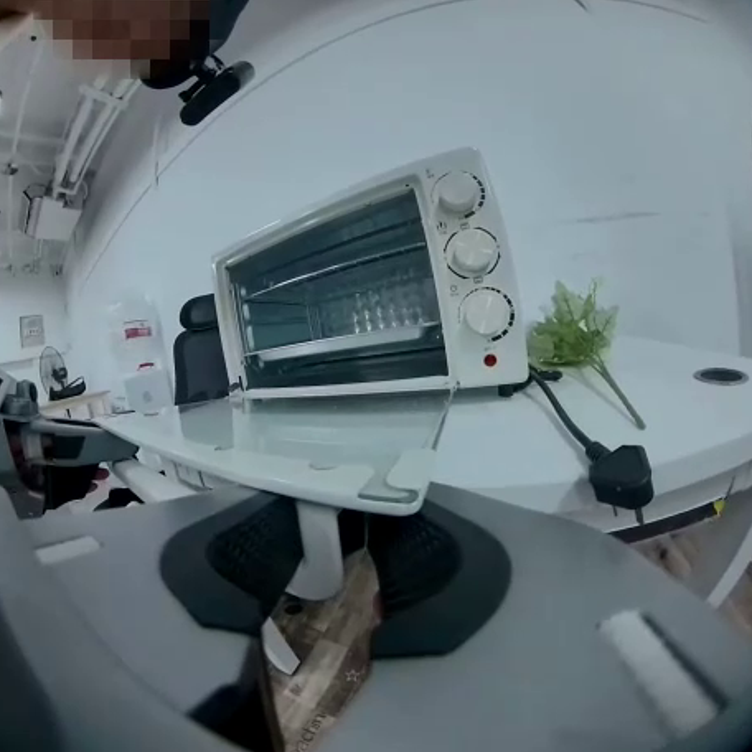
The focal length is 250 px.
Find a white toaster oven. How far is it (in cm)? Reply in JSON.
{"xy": [363, 289], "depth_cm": 52.9}
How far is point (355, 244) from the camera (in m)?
0.340
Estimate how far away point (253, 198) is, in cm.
91.0
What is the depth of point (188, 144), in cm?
108.9
